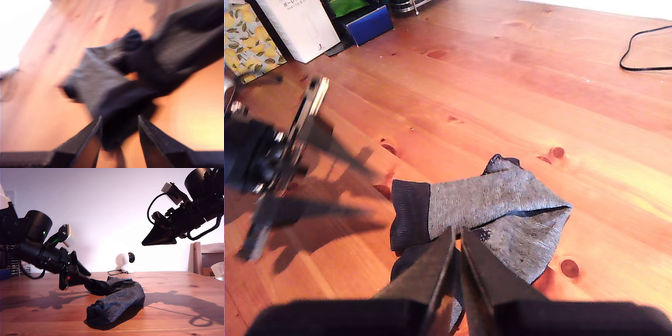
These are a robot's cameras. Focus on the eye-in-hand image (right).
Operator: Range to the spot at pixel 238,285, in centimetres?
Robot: Its depth is about 31.3 cm.
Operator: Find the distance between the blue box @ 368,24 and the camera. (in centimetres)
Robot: The depth is 64.9 cm.
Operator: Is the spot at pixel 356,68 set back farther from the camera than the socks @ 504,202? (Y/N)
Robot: Y.
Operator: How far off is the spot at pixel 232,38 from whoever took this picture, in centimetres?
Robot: Approximately 61.0 cm.
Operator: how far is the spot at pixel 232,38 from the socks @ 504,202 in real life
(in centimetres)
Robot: It's about 63.7 cm.
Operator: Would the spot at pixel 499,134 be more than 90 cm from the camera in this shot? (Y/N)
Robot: N.
